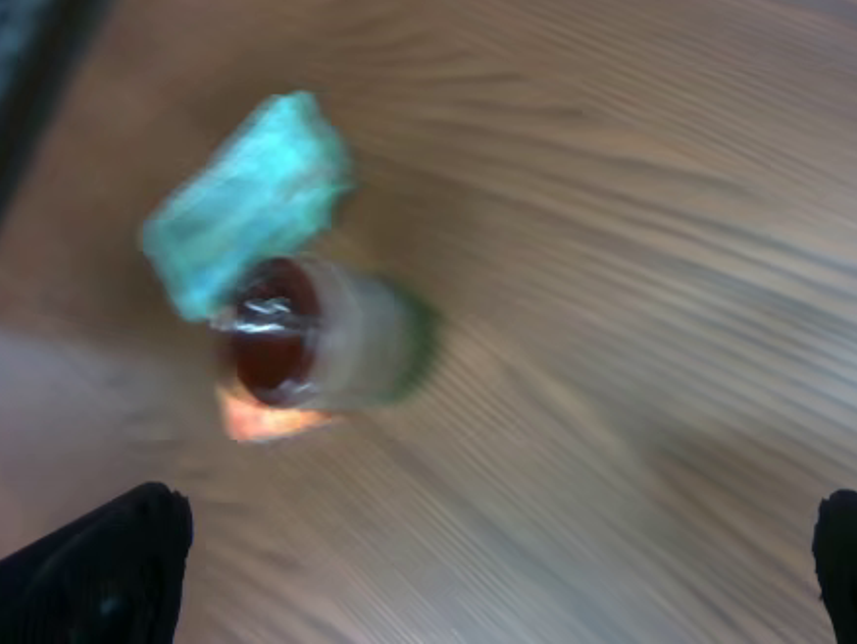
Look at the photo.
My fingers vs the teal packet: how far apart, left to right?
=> Left by 15.1 cm
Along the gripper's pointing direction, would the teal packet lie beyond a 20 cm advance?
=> Yes
